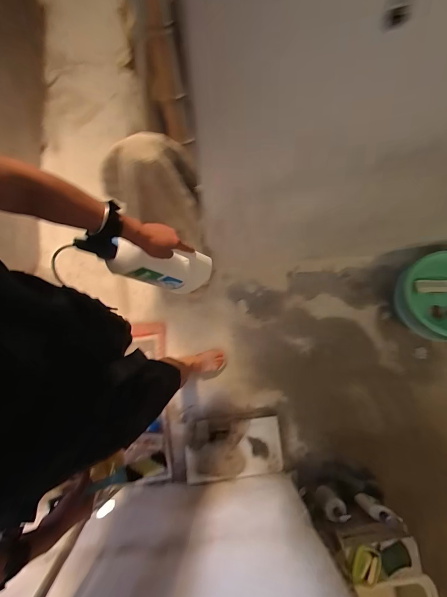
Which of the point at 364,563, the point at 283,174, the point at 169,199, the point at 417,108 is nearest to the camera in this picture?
the point at 417,108

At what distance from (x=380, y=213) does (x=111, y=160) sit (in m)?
0.866

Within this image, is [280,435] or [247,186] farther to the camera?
[280,435]

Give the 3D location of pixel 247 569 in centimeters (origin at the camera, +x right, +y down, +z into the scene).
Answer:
(5.3, 59.0, 63.8)

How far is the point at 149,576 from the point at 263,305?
97.8 cm

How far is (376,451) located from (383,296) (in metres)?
0.667

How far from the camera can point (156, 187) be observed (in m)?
0.797

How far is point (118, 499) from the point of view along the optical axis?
1.105 metres

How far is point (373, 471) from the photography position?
1229 mm

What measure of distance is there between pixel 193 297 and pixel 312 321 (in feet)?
1.823

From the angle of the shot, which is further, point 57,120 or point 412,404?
point 57,120

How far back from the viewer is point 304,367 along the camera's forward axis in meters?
1.309

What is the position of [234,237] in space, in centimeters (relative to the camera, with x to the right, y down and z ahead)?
(3.9, -20.8, 100.2)

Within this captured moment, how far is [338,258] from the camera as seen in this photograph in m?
1.355

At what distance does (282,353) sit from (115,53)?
69.53 inches

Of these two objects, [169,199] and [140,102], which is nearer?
[169,199]

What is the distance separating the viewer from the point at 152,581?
64.8 cm

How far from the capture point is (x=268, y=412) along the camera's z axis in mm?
1257

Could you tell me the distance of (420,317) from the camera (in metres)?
1.183

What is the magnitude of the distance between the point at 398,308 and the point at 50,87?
6.633 feet

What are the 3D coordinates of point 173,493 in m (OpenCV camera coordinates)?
(-0.191, 0.741, 1.114)

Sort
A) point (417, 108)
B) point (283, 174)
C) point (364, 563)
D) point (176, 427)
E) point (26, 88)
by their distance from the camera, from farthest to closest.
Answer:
1. point (26, 88)
2. point (176, 427)
3. point (364, 563)
4. point (283, 174)
5. point (417, 108)

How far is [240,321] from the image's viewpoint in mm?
1351
